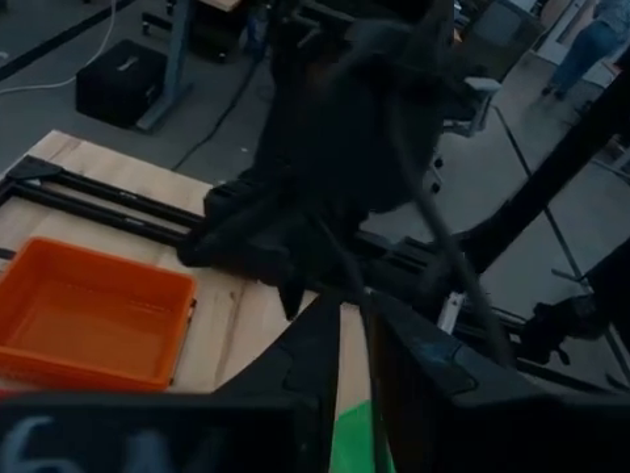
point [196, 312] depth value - 0.645 m
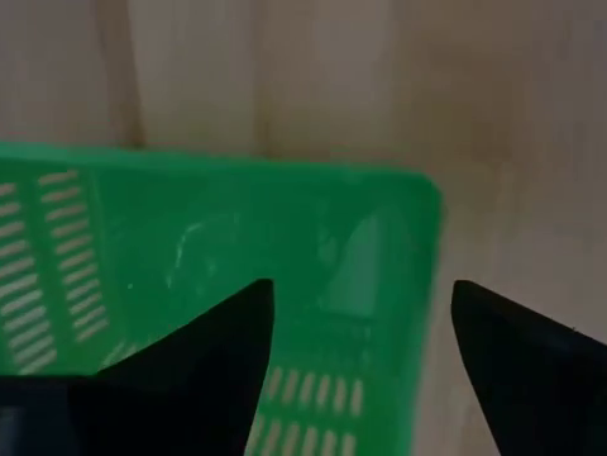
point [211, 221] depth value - 0.174 m
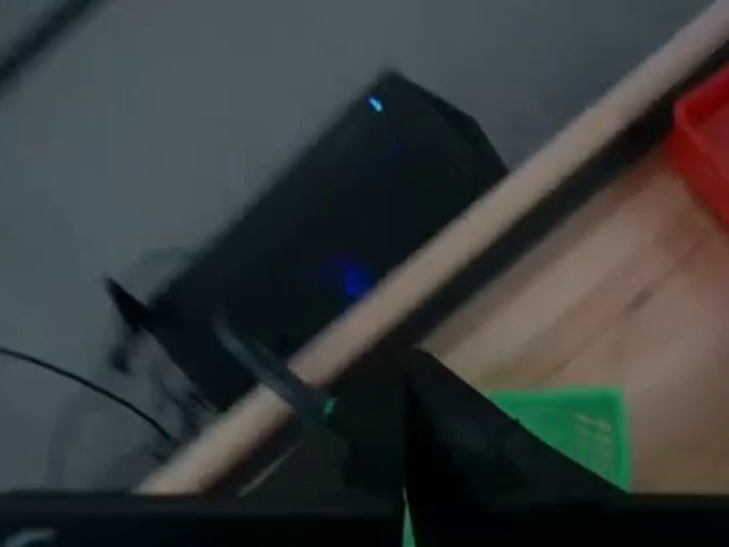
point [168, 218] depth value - 1.234 m
